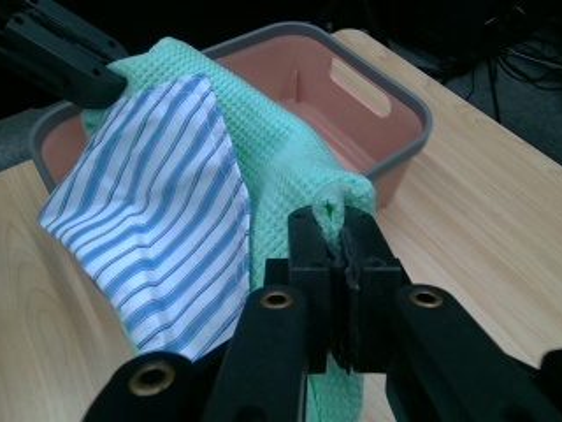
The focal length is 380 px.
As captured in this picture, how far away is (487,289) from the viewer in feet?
1.00

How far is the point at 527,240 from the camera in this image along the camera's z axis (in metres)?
0.33

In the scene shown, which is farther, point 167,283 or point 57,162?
point 57,162

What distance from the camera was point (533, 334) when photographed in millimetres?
282

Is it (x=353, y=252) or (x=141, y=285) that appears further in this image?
(x=141, y=285)

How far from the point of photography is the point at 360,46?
49.9 centimetres

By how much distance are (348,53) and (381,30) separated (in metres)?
1.19

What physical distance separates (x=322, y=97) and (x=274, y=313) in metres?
0.36

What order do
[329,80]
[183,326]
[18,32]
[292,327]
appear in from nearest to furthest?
[292,327] < [183,326] < [18,32] < [329,80]

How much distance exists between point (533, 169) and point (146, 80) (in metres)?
0.38

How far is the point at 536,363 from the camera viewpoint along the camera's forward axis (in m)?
0.27

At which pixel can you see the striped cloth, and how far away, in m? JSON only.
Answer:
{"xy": [160, 218], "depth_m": 0.128}

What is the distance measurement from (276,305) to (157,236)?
7.4 cm

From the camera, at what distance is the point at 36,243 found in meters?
0.33

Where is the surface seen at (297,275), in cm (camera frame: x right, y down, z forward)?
(0.3, 1.2, 7.4)

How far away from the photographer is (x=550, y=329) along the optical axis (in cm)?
28.4

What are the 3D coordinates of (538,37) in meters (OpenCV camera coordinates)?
(1.162, -0.782, 1.672)

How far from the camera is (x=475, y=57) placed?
57.62 inches
